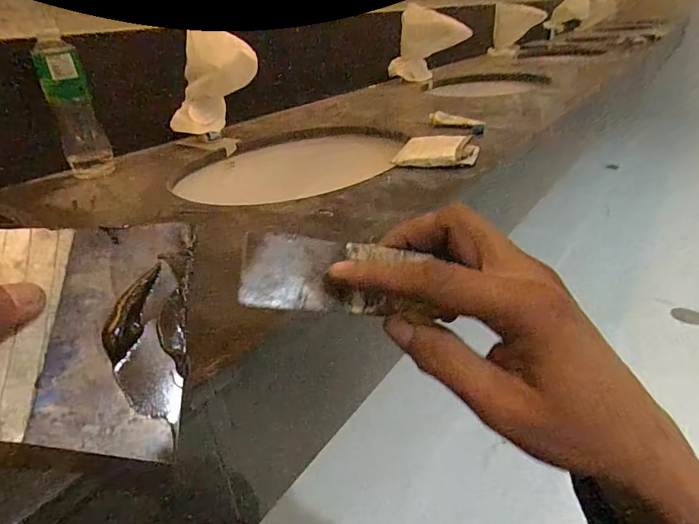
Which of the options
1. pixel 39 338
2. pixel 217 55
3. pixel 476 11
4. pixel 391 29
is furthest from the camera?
pixel 476 11

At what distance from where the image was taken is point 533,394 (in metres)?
0.182

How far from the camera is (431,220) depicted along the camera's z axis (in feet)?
0.706

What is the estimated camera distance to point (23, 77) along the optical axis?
22.41 inches

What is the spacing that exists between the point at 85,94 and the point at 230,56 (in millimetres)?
220

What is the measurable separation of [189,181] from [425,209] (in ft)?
1.301

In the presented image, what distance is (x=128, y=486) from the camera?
27.0 cm

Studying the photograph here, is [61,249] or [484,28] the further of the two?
[484,28]

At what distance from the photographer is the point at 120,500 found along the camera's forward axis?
0.887 feet

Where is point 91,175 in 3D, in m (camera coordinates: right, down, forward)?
(-0.401, -0.135, 0.640)

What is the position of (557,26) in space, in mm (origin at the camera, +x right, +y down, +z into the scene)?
(1052, -1199, 2226)

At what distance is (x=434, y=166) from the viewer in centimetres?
58.7

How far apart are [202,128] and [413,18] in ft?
2.636

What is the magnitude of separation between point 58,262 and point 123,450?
9.0 centimetres

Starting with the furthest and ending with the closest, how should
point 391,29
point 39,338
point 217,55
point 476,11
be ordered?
1. point 476,11
2. point 391,29
3. point 217,55
4. point 39,338

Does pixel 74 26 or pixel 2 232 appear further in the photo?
pixel 74 26

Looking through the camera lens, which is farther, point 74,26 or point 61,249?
point 74,26

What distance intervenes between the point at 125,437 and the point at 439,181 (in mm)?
455

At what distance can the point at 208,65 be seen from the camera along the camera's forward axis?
0.656 meters

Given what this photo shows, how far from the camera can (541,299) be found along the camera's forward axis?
183 mm

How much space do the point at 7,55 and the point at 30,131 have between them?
10.3cm

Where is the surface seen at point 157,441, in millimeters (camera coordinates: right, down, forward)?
(-80, 74, 175)

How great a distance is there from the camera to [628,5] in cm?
223.8
